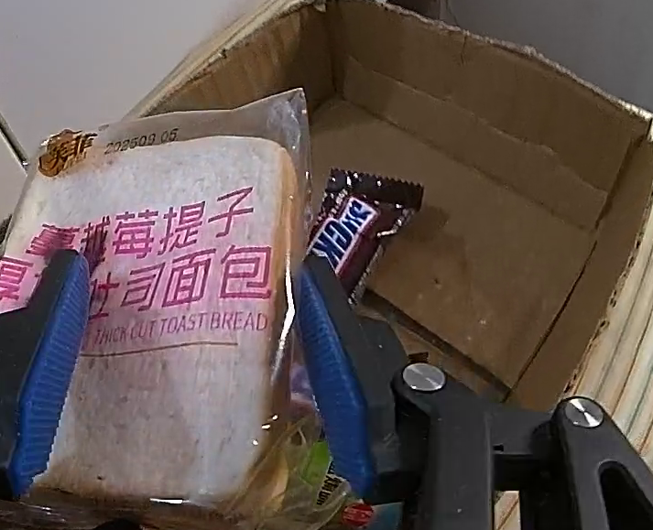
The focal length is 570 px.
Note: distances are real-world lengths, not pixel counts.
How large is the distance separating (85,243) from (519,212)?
0.570 ft

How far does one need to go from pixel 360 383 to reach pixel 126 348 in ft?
0.152

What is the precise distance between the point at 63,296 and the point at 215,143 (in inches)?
2.03

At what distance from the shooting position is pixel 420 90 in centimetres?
23.8

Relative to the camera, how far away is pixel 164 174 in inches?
4.82

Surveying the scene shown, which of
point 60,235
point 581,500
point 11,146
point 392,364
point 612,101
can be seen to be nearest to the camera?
point 581,500

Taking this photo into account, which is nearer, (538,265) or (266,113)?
(266,113)

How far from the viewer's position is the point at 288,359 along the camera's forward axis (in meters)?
0.105

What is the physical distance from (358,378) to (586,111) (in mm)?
150

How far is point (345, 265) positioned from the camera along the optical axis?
19.9 centimetres

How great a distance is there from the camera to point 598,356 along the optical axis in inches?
7.82

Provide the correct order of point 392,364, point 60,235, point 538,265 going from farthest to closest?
point 538,265 > point 60,235 > point 392,364

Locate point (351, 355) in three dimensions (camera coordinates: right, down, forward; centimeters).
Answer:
(0.4, 1.5, 9.4)

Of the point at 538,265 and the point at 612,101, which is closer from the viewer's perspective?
the point at 612,101

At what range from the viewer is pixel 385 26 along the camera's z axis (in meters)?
0.225

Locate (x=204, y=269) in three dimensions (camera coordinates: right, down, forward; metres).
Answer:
(-0.023, 0.001, 0.108)

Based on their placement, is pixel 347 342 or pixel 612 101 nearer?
pixel 347 342

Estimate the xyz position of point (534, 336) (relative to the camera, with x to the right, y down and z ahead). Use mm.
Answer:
(78, 29, 200)

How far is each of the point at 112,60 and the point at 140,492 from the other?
246mm

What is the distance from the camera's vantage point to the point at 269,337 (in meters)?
0.103

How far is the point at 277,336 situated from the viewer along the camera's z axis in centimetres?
10.4

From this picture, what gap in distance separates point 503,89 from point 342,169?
0.239ft

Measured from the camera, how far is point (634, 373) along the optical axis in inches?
7.60
